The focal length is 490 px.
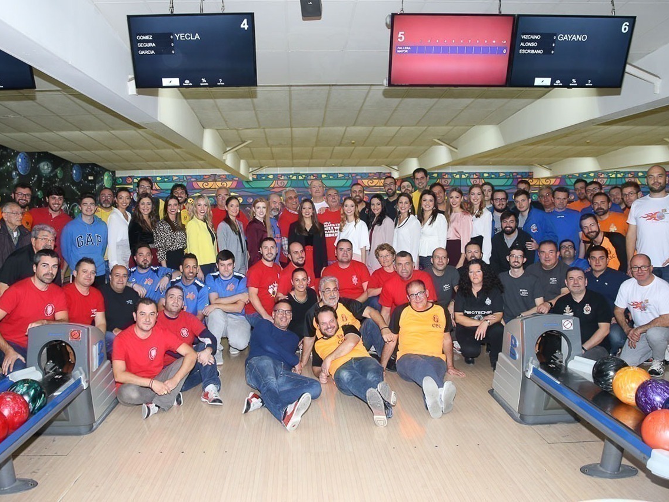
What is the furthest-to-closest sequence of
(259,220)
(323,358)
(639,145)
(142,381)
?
1. (639,145)
2. (259,220)
3. (323,358)
4. (142,381)

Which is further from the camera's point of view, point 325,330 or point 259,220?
point 259,220

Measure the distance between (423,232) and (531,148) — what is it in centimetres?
563

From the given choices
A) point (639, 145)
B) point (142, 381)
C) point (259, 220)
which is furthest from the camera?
point (639, 145)

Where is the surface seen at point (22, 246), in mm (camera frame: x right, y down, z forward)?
(-2094, -32, 3309)

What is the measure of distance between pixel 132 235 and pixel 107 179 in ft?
25.0

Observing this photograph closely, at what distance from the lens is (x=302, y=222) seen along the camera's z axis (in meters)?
3.90

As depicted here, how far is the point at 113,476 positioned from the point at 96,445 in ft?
1.09

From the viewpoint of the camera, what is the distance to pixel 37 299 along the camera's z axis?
8.83ft

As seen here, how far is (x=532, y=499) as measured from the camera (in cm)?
188

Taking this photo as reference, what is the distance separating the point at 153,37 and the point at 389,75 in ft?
4.39

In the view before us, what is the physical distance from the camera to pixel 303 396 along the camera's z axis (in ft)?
8.15

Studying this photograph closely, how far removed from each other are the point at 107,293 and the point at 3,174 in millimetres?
5740

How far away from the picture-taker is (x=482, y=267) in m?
3.41

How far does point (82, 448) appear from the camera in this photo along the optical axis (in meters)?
2.32

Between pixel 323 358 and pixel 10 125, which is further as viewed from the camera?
pixel 10 125

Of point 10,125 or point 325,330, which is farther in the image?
point 10,125

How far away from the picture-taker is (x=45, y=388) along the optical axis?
225 centimetres

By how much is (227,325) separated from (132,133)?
169 inches

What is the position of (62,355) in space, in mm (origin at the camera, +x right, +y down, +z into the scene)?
(-1515, 582, 2739)

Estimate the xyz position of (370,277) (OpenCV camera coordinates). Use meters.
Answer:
(0.27, 0.20, 3.67)

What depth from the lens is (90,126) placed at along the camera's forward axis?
6.19 metres

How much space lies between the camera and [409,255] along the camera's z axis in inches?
130
